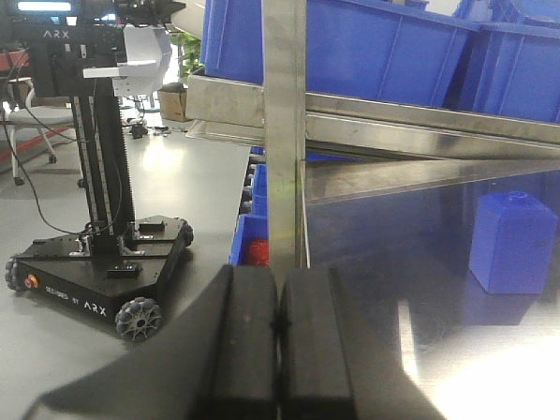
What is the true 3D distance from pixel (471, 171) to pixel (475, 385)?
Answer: around 44.9 cm
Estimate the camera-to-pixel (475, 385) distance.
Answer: around 28.8 cm
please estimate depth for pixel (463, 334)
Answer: around 33.2 cm
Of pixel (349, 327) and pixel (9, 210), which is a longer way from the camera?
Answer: pixel (9, 210)
